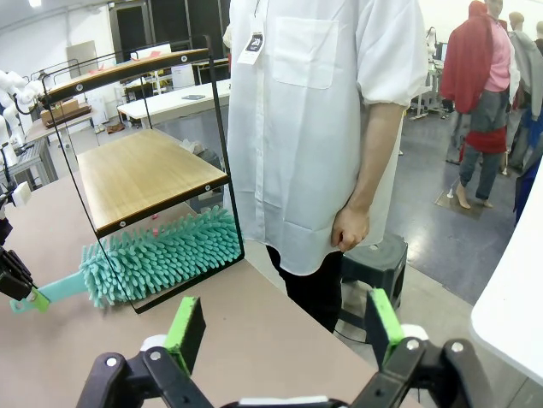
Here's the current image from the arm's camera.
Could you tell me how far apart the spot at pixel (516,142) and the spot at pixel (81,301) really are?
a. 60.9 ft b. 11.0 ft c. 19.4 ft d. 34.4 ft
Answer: b
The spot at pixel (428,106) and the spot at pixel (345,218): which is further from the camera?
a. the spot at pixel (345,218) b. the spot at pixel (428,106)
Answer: b
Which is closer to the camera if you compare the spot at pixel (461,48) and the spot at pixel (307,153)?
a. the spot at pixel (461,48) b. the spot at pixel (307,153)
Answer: b
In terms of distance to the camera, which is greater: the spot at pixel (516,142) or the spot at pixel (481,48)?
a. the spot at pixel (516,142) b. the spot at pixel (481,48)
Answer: a
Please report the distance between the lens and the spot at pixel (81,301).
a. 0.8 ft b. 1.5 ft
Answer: b
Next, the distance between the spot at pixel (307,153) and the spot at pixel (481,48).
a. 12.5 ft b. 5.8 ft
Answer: b
